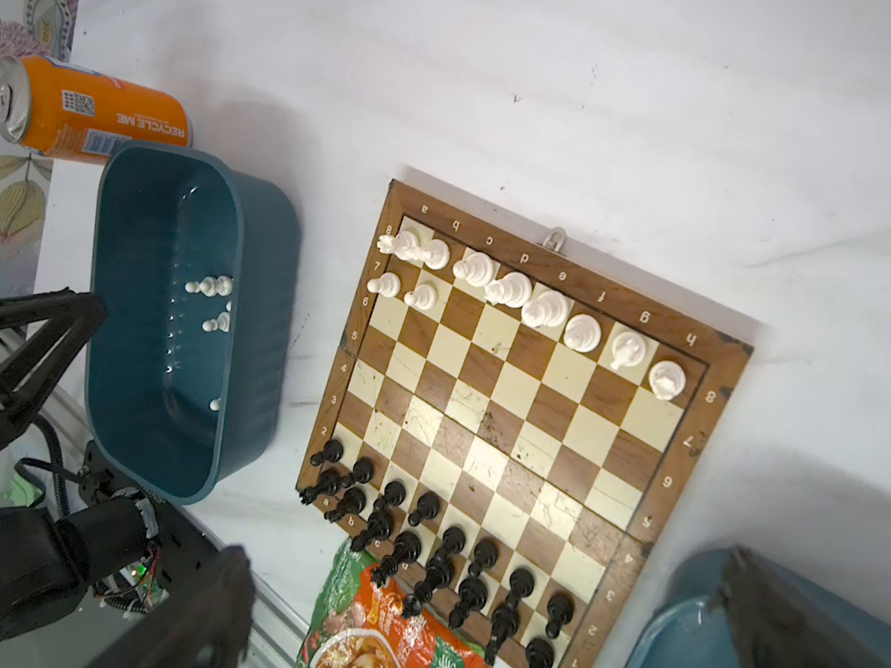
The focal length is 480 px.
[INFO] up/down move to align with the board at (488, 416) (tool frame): 0.113 metres down
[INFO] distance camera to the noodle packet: 0.358 metres
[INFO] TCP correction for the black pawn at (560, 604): 0.047 metres right, 0.196 metres down
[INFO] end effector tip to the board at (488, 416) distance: 0.214 metres
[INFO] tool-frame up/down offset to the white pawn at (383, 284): 0.050 metres down
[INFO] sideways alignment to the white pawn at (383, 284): 0.065 metres left
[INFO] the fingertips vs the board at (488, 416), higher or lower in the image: lower
